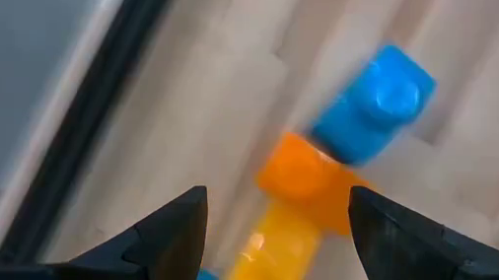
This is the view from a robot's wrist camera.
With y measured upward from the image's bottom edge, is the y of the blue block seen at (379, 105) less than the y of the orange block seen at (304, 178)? No.
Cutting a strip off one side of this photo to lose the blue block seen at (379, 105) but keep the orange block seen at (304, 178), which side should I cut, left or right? Right.
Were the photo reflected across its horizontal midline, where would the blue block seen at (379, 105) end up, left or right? Right.
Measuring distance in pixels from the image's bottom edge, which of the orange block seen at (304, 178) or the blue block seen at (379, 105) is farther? The blue block.
